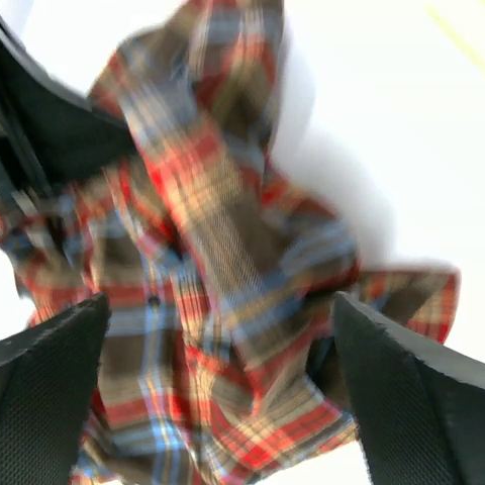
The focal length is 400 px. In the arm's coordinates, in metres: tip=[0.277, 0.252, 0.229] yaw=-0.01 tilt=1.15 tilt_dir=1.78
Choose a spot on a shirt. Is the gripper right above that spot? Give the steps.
Shirt: pixel (219, 303)
Going straight down, the gripper lands at: (300, 315)
Offset right in the image ≈ -0.037 m
Offset up in the image ≈ 0.006 m
Image right, in the arm's axes = (cos(yaw), sin(yaw)) = (cos(-0.01), sin(-0.01)) = (1.000, -0.010)
Image up, in the arm's axes = (-sin(yaw), cos(yaw)) = (0.010, 1.000)
Move = offset right × image right + offset up × image up = -0.037 × (1.000, -0.010) + 0.006 × (0.010, 1.000) = (-0.037, 0.006) m
New position = tip + move = (0.277, 0.252) + (-0.037, 0.006) = (0.240, 0.258) m
Length of the move = √((-0.037)² + 0.006²) = 0.037 m
Lined up (within 0.02 m)? 0.037 ≥ 0.02, so no
